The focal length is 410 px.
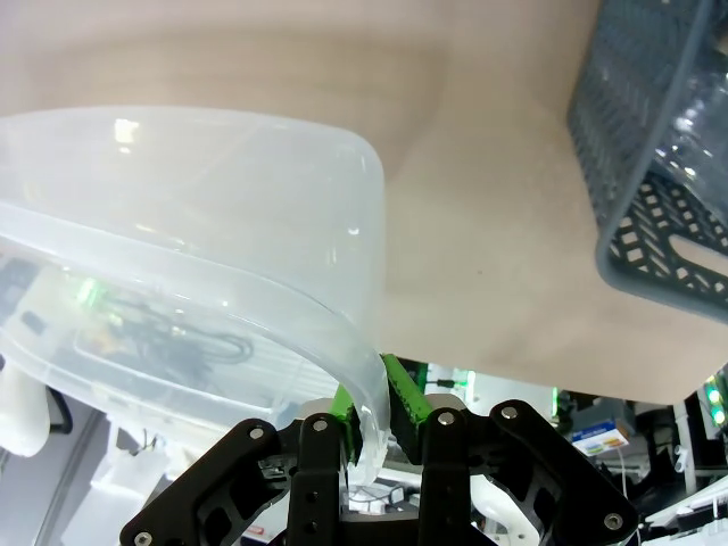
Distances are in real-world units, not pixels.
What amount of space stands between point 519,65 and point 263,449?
23.9 cm

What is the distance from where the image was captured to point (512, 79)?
0.724 feet

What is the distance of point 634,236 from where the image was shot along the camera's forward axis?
6.86 inches

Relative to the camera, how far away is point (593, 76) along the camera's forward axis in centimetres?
18.5

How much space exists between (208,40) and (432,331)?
324 mm

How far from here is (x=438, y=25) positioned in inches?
8.14

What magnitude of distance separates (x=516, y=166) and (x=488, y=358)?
228 millimetres

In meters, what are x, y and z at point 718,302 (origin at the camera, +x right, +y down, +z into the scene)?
(0.178, 0.010, 0.154)

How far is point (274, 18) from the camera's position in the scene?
219mm

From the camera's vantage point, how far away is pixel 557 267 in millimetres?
317

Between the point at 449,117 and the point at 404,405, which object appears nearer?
the point at 404,405

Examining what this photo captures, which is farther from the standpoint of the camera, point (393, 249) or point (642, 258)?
point (393, 249)

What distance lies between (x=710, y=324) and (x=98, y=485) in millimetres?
1449

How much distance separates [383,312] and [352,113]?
199mm

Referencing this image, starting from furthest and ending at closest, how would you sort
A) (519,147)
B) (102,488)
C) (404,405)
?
(102,488), (519,147), (404,405)

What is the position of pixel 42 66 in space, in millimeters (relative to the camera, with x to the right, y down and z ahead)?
(-290, -194, 253)

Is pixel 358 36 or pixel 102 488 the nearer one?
pixel 358 36

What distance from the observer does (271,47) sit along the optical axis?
233mm

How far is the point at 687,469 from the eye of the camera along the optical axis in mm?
1090

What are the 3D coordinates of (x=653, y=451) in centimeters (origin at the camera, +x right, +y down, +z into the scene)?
(173.4, 101.4, 191.4)

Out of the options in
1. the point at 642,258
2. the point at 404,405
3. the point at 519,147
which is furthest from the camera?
the point at 519,147

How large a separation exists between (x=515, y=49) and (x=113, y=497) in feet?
4.14

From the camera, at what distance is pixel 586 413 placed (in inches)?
57.57
